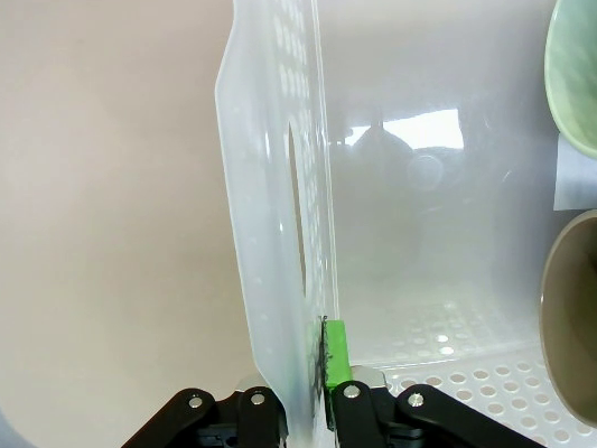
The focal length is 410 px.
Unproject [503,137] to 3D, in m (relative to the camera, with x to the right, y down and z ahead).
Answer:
(0.105, -0.044, 0.186)

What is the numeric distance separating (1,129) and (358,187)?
0.795ft

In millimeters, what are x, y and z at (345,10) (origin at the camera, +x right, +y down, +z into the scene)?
(23, -103, 177)

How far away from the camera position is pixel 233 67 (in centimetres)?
8.4

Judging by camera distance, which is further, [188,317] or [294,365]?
[188,317]

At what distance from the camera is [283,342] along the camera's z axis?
101 millimetres

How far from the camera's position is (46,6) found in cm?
18.8

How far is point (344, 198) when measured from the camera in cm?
20.6

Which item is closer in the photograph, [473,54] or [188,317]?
[473,54]

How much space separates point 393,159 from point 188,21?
124 millimetres

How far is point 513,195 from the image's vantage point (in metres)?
0.196

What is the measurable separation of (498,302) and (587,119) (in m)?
0.116

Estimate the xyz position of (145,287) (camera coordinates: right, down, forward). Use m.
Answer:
(-0.095, 0.039, 0.239)

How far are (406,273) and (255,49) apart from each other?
0.161m

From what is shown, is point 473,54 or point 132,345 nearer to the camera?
point 473,54

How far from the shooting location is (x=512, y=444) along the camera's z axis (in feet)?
0.249

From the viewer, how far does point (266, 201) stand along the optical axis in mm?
92

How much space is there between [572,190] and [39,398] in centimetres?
46.6

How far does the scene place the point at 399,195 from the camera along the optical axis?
0.202 m

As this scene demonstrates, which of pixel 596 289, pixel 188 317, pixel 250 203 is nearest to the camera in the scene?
pixel 250 203

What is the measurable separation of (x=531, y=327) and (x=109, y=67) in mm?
287

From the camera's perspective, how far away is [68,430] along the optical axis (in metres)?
0.323

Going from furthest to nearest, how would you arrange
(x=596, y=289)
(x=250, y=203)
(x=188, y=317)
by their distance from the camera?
(x=188, y=317) → (x=596, y=289) → (x=250, y=203)
